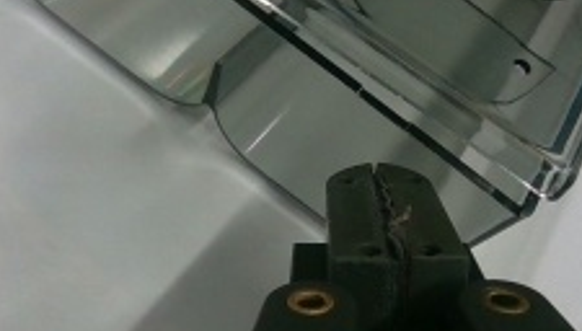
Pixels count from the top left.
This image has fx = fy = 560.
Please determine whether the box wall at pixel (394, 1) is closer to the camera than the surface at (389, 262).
no
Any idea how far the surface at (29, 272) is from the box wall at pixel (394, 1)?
12.5 cm
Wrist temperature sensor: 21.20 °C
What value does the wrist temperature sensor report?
21.20 °C
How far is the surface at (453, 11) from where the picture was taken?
17.7 cm
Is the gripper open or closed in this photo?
The gripper is closed, with its two dark jaws pressed together.
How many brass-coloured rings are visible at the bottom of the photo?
Two rings.
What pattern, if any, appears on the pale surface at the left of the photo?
The pale surface is plain, with only soft shadows on it.
